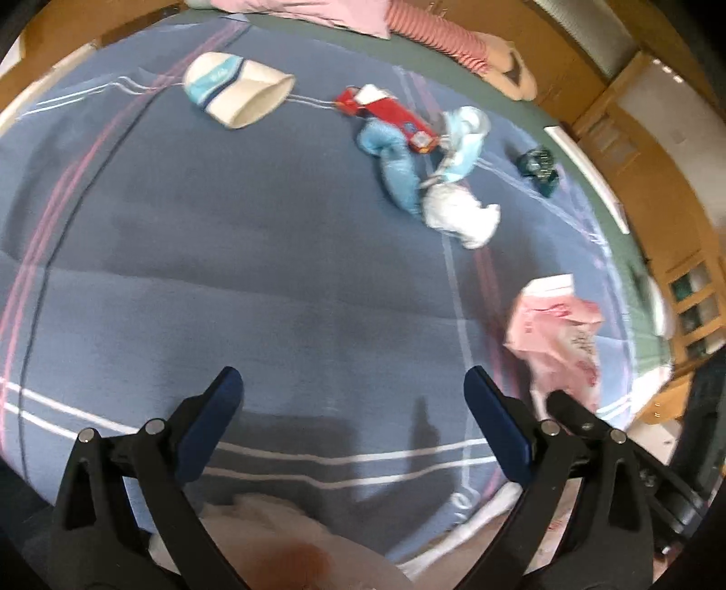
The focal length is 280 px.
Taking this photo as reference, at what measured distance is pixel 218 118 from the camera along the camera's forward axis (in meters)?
0.17

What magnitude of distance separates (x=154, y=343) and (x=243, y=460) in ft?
0.23

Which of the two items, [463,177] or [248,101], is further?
[463,177]

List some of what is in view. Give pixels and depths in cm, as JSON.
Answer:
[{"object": "blue cloth", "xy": [394, 164], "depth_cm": 19.8}, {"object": "paper cup", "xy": [236, 89], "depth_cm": 17.2}, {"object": "red box", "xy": [389, 115], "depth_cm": 22.1}, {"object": "blue blanket", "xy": [226, 253], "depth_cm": 14.6}, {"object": "dark green wrapper", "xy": [539, 167], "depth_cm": 31.4}, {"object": "blue face mask", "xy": [462, 135], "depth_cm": 22.3}]

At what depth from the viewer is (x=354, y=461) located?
0.403 feet

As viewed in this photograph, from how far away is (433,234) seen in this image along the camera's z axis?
0.686 feet

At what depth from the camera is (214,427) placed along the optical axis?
8.0 centimetres

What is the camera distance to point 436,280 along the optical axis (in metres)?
0.19

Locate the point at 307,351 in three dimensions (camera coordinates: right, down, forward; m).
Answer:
(-0.023, 0.030, 0.139)

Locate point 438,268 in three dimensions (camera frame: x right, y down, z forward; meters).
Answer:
(0.062, -0.017, 0.195)

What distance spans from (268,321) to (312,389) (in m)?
0.04

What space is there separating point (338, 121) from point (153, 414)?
0.903 ft

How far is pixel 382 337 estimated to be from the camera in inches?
6.18

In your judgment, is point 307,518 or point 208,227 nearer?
point 307,518

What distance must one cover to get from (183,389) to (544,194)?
19.02 inches

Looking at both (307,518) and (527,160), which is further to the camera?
(527,160)

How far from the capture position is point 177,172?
155 mm

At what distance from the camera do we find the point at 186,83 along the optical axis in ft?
0.54
